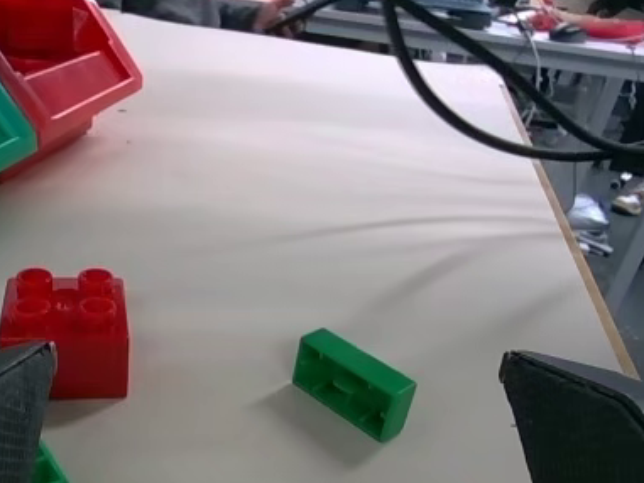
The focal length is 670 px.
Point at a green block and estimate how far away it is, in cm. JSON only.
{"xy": [349, 380], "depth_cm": 18.6}
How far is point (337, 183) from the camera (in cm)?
35.1
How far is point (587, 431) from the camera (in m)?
0.08
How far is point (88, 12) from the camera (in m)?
0.35
